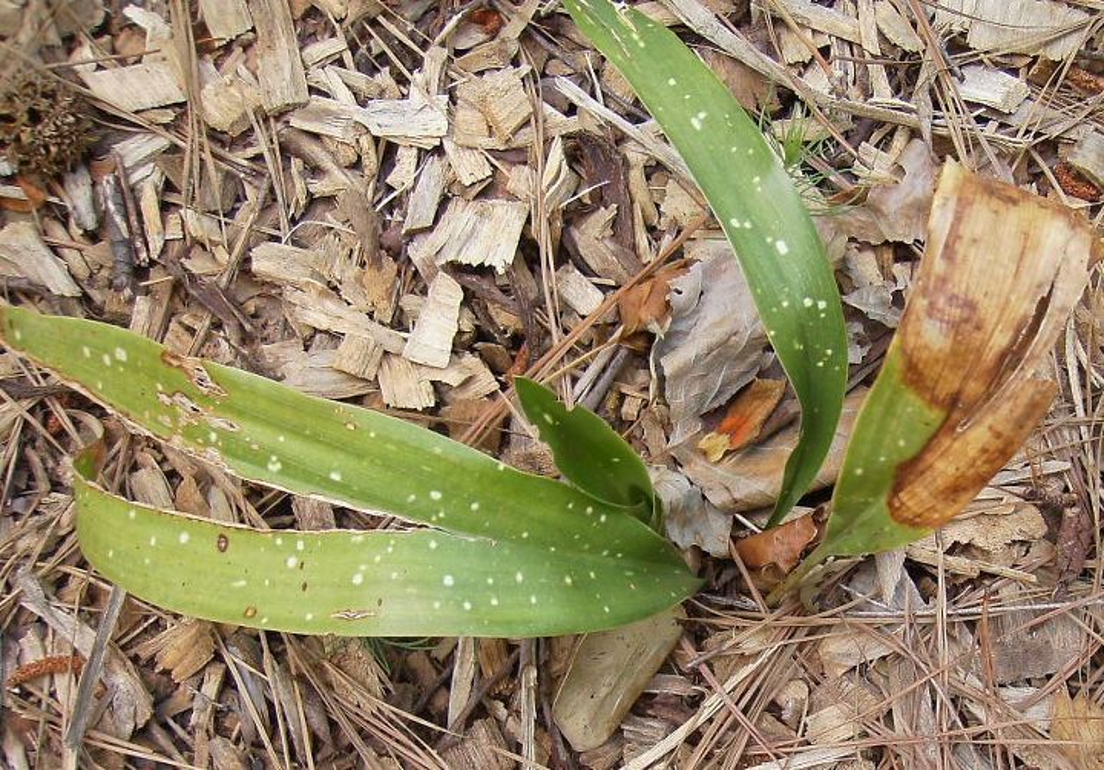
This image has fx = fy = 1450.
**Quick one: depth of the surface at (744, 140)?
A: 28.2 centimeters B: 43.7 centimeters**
B

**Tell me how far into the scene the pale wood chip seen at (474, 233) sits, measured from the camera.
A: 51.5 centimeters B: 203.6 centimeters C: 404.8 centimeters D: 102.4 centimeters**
A

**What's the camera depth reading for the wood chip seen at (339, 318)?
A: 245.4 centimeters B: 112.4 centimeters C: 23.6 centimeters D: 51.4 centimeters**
D

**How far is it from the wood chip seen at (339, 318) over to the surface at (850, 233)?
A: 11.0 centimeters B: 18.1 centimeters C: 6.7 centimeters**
B

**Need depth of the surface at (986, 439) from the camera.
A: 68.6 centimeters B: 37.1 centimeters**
B

